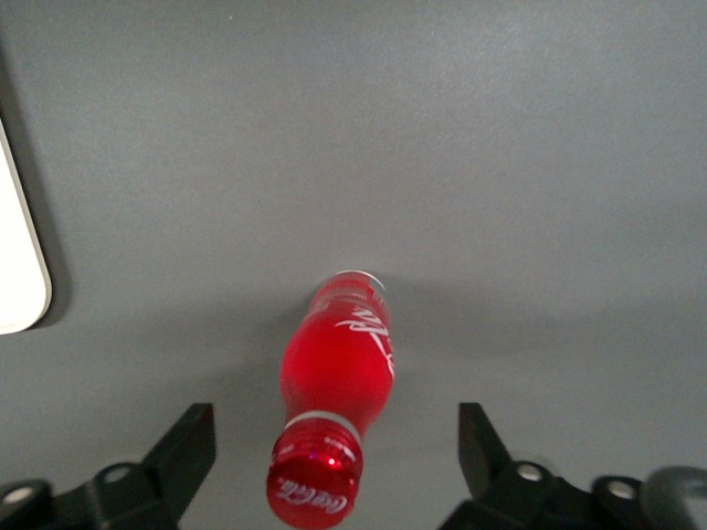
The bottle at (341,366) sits 0.160 m from the camera.
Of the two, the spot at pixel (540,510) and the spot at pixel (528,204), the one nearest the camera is the spot at pixel (540,510).
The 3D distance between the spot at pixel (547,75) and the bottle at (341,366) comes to 0.224 m.
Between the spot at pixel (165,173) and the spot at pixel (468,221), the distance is 0.202 m.
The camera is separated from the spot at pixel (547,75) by 0.263 m.
